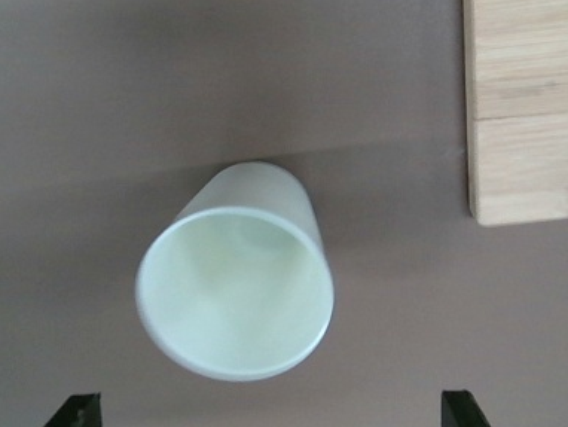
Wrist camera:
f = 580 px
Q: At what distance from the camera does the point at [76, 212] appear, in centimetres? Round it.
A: 30
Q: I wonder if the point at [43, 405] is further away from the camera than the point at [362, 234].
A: Yep
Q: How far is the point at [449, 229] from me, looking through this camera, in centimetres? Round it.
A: 30
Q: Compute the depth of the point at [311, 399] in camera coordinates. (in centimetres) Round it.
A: 35
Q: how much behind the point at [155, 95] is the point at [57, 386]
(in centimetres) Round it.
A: 7
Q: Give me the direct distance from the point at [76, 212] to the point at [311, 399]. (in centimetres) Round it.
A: 17
